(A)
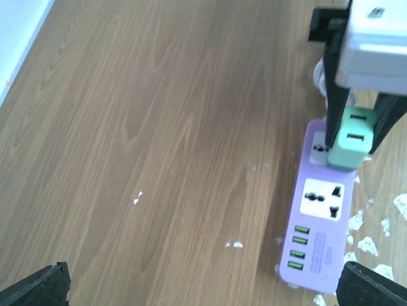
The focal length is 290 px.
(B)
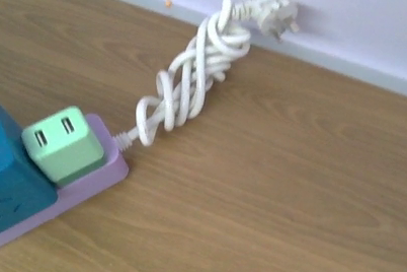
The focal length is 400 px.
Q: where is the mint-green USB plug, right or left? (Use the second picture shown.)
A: left
